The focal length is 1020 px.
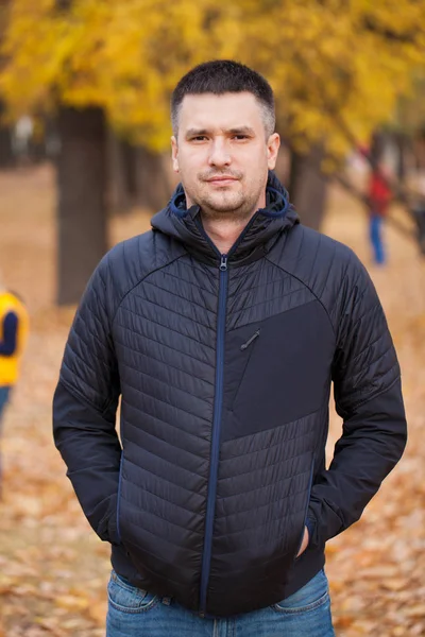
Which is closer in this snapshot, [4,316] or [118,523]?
[118,523]

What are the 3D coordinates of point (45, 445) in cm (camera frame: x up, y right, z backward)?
(-116, -153, -928)

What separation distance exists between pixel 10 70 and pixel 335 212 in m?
23.0

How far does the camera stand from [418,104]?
32.1 meters

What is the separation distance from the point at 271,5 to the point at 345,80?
5.12 ft

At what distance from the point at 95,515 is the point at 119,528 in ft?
0.40

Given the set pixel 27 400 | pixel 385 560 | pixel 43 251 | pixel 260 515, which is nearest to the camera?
pixel 260 515

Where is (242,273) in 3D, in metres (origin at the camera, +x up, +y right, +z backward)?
(0.12, 0.08, -2.67)

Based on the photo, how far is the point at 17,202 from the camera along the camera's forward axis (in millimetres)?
40500

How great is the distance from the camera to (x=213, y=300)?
265 cm

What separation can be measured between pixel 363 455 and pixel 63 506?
16.9ft

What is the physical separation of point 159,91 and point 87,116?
4.39 m

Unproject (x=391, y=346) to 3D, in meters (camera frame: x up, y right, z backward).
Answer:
(-0.08, 0.49, -2.80)

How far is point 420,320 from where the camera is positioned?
1408 centimetres

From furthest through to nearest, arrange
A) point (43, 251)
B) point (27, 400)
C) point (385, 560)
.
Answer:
point (43, 251), point (27, 400), point (385, 560)

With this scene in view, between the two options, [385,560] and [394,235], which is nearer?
[385,560]

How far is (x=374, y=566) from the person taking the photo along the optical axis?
5.94 metres

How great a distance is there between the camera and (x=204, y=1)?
424 inches

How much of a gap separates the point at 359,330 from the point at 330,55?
349 inches

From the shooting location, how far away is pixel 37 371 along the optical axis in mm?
12344

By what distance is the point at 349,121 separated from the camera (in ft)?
48.0

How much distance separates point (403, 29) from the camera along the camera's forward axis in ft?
37.7

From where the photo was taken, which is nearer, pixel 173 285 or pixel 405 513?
pixel 173 285
